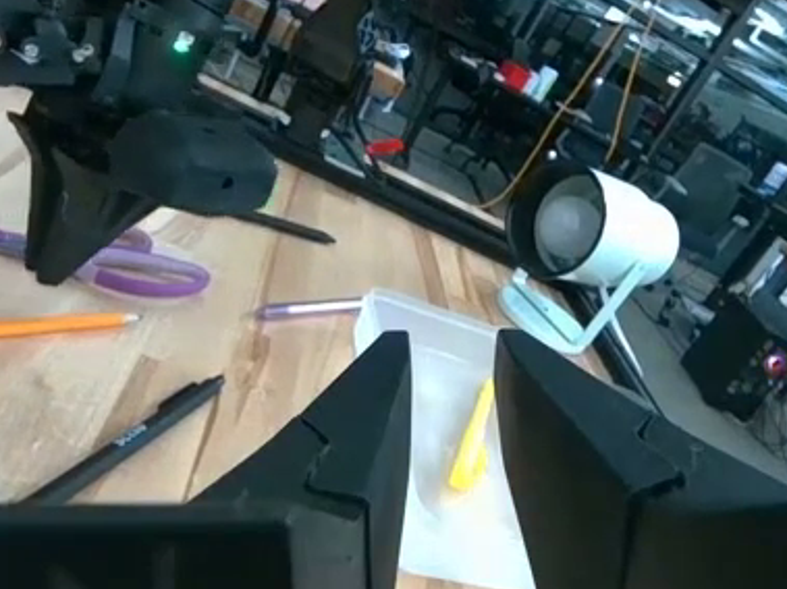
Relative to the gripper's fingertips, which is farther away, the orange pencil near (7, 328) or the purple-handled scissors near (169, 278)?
purple-handled scissors
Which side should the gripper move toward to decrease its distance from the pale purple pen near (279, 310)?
left
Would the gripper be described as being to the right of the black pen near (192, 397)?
yes
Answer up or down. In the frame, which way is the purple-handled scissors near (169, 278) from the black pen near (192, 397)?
up
